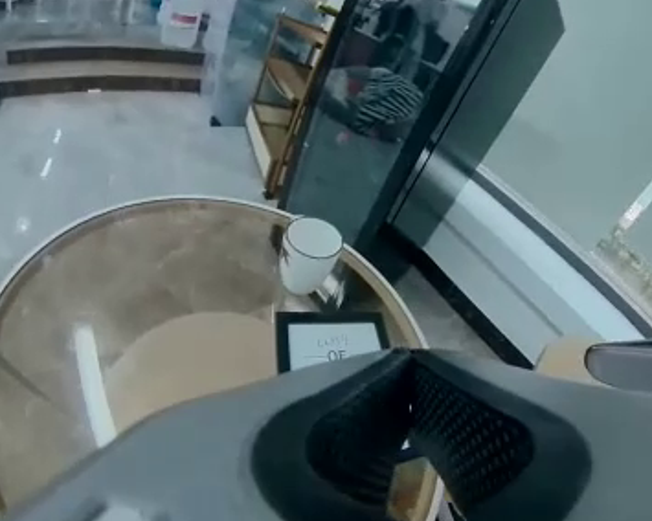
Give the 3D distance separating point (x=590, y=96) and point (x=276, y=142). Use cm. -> 136 cm
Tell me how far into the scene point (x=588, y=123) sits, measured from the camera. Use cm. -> 59 cm
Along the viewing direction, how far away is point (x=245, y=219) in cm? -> 53 cm
